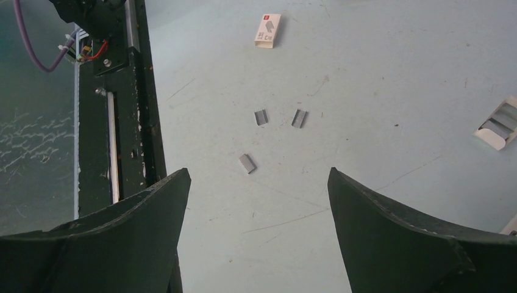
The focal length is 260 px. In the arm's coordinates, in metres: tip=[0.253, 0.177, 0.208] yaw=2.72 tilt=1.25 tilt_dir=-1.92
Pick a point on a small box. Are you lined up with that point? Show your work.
Small box: at (268, 27)
Where the gripper would land if lowered straight down: (293, 212)
Error right in the picture ≈ -0.024 m
Error up in the picture ≈ 0.279 m
Picture right, in the arm's axes = (cos(yaw), sin(yaw)) = (cos(2.72), sin(2.72)) = (-0.912, 0.409)
Picture up, in the arm's axes = (-sin(yaw), cos(yaw)) = (-0.409, -0.912)
Move = error right × picture right + error up × picture up = -0.024 × (-0.912, 0.409) + 0.279 × (-0.409, -0.912) = (-0.092, -0.264) m
Goal = tip + move = (0.253, 0.177) + (-0.092, -0.264) = (0.161, -0.087) m
Distance to move = √((-0.092)² + (-0.264)²) = 0.280 m
Lined up (within 0.02 m)? 0.280 ≥ 0.02, so no
